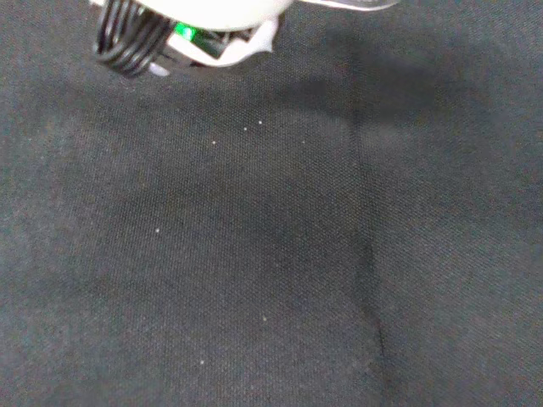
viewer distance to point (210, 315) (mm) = 126
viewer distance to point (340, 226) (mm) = 137
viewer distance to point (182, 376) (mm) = 120
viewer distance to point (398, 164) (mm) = 146
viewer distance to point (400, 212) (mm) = 139
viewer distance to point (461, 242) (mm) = 135
